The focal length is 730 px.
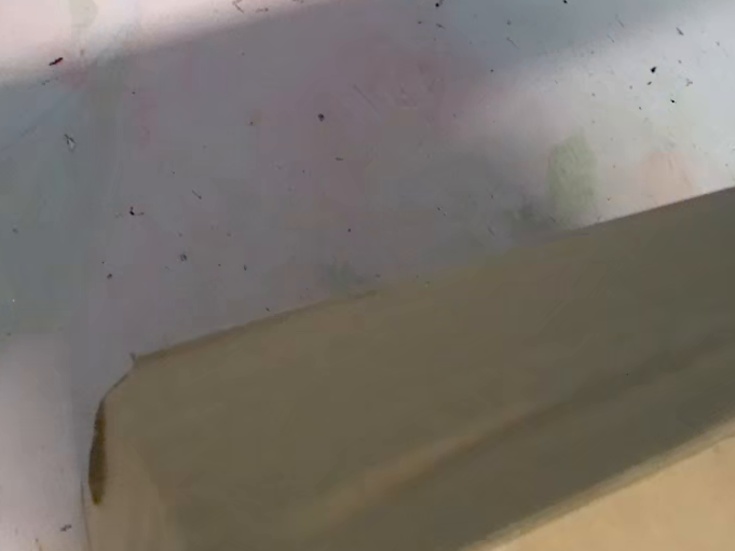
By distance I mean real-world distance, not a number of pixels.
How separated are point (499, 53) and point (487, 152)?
0.192 feet

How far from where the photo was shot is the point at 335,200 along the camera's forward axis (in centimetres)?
33.0

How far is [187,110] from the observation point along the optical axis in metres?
0.304

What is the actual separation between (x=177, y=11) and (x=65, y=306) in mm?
140

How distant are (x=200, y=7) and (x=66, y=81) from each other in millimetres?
76

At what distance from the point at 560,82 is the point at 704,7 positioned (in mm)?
139

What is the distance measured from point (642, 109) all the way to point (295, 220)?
0.226 m

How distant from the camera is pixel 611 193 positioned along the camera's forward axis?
16.37 inches

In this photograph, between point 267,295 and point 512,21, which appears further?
point 512,21

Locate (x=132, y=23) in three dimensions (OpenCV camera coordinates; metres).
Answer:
(-0.104, -0.104, 0.301)

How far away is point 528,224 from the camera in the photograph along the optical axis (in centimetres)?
38.2

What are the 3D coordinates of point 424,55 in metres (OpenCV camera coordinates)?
(0.025, -0.104, 0.381)

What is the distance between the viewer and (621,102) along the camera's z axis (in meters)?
0.439

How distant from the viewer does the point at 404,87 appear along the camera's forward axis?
0.368m

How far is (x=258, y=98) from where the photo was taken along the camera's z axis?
32.4 centimetres

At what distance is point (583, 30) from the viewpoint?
0.443 metres

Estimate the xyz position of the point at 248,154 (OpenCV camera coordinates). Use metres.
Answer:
(-0.054, -0.049, 0.314)

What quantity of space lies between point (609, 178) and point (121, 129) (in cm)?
25.5

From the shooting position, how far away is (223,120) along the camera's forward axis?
0.312 m
